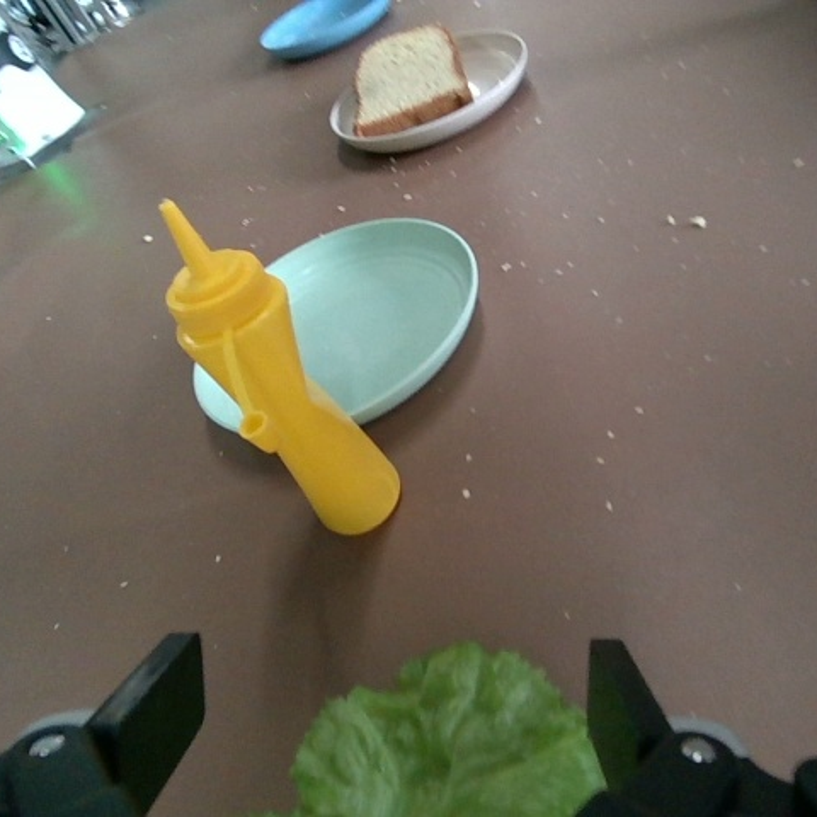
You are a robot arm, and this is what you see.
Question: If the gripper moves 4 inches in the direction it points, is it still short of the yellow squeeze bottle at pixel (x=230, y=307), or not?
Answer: no

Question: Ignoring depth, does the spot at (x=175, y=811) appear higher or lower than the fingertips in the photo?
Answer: lower

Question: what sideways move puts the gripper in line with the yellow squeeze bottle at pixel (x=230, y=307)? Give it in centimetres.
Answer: left 6.4 centimetres

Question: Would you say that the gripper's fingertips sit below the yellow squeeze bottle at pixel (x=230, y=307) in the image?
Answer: yes

